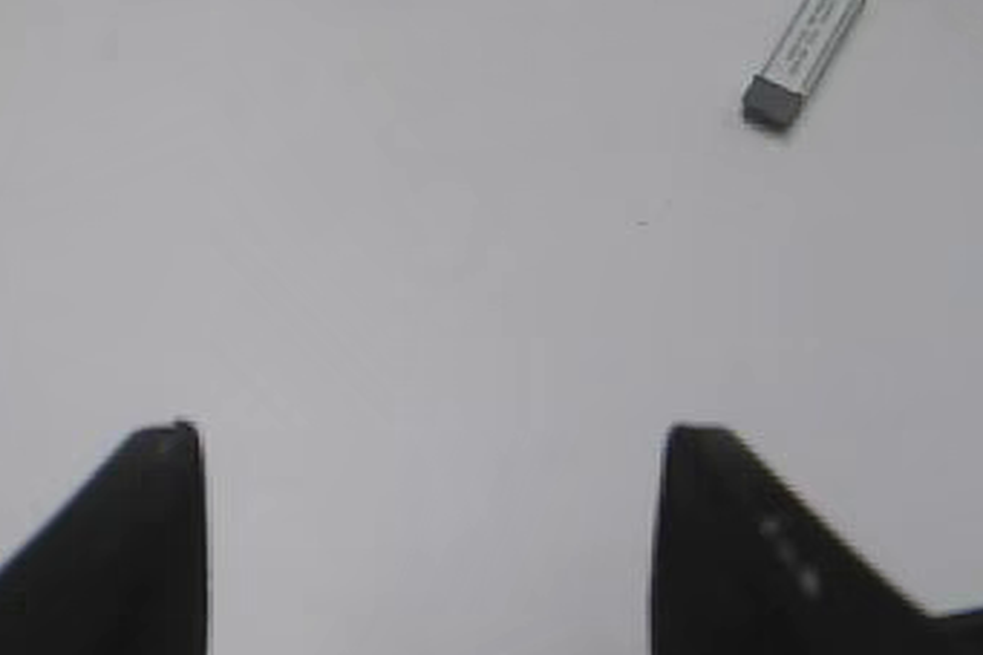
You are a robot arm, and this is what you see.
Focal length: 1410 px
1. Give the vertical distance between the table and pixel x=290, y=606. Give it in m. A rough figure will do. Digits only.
0.00
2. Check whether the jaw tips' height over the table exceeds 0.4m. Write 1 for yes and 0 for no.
0.
